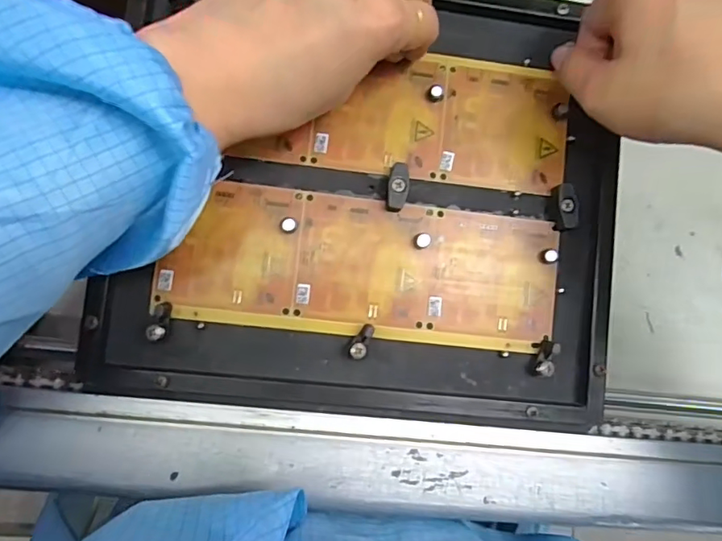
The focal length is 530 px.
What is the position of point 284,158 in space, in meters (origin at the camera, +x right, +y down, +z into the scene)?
(-0.041, -0.059, 0.282)

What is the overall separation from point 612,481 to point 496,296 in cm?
11.5

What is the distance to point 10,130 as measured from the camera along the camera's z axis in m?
0.18

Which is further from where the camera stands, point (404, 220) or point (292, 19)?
point (404, 220)

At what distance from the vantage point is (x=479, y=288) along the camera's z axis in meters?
0.29

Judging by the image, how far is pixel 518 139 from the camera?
0.30 m

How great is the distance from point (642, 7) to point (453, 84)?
0.10m

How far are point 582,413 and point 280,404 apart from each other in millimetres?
160

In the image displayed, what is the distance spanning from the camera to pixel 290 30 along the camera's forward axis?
20.4 centimetres

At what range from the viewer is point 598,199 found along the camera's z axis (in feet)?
0.97

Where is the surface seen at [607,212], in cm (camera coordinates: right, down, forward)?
(13.6, -3.2, 29.3)

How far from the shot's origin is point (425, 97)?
0.956 feet

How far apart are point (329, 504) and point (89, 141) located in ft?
0.66

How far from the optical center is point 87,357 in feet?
0.85

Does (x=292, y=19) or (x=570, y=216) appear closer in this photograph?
(x=292, y=19)

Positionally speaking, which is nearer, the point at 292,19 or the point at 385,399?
the point at 292,19

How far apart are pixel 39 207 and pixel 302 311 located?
5.35 inches

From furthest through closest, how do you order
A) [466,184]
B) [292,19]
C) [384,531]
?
[466,184]
[384,531]
[292,19]

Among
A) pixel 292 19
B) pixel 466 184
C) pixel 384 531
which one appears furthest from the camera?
pixel 466 184

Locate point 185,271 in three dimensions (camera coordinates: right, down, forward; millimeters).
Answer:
(-91, 1, 274)

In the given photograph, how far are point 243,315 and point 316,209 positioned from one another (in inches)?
2.66

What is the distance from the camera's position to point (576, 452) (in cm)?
28.4

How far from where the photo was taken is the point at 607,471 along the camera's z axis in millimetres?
283
